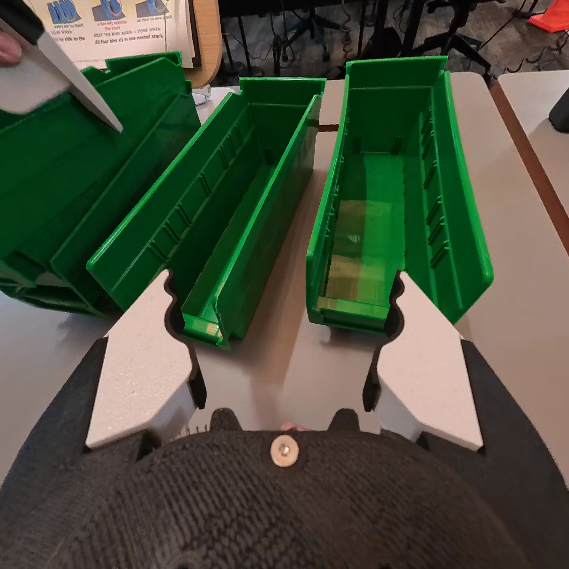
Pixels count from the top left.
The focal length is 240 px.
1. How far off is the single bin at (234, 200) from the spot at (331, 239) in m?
0.142 m.
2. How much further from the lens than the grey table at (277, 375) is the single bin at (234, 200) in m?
0.096 m.
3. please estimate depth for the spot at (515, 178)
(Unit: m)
0.297 m.
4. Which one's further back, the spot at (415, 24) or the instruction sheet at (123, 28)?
The spot at (415, 24).
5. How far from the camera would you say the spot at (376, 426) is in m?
0.188 m.
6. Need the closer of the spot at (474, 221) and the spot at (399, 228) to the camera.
The spot at (474, 221).
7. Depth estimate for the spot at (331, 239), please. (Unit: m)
0.255 m.
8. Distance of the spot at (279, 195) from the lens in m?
0.216 m.
